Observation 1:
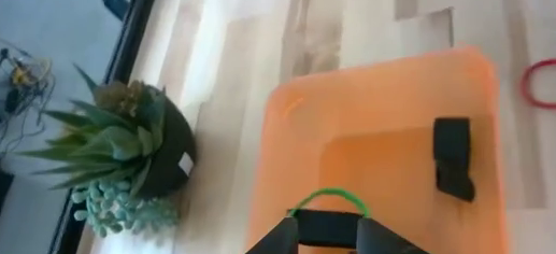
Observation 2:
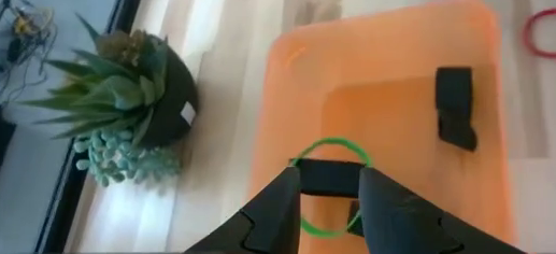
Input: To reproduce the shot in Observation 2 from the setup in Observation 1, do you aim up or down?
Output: down
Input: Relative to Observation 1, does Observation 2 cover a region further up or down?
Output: down
